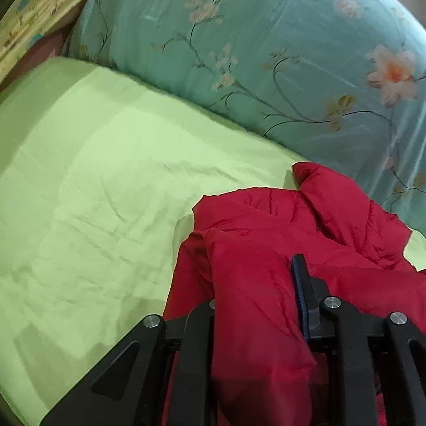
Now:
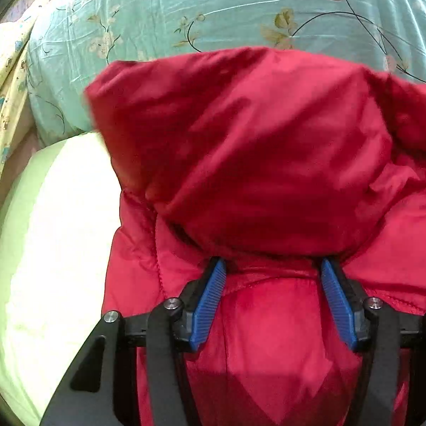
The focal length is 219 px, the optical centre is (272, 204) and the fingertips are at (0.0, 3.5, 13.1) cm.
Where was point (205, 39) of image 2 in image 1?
[285, 77]
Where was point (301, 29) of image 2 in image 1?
[351, 114]
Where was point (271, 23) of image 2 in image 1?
[337, 98]
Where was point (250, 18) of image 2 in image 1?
[326, 85]
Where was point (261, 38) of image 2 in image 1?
[323, 103]
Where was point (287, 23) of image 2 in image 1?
[346, 105]
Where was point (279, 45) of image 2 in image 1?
[330, 116]
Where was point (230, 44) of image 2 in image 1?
[299, 92]
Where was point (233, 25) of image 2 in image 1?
[311, 81]
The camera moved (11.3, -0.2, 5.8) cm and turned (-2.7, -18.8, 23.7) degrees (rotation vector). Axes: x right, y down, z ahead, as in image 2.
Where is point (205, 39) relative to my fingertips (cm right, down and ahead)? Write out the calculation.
In image 1: (285, 77)
Lens distortion: too large to triangulate
Depth by eye ≈ 20.8 cm
Right of the camera ≈ -8.5 cm
Down from the camera ≈ -20.7 cm
Offset = (right, down, depth) − fingertips = (-8.5, -20.7, 20.8) − (0.0, 3.5, 13.1) = (-8.5, -24.2, 7.7) cm
Between the fingers? no
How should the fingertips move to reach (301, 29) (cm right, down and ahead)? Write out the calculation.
In image 1: (351, 114)
Lens distortion: significant, but it mostly cancels in the depth
Corrected for the turn = (351, 114) rotated by (2.7, 18.8, -23.7) degrees = (389, 40)
Parallax in x = 389 − 301 = 88 px
Pixels from centre = 389 − 272 = 117 px
Depth = (focal length × move right − pixels from centre × move ahead) / parallax = (219 × 11.3 − 117 × 5.8) / 88 = (2474.7 − 678.6) / 88 = 1796.1 / 88 = 20.4 cm
Right of the camera ≈ 3.5 cm
Down from the camera ≈ -21.5 cm
Offset = (right, down, depth) − fingertips = (3.5, -21.5, 20.4) − (0.0, 3.5, 13.1) = (3.5, -25.0, 7.3) cm
Between the fingers? no
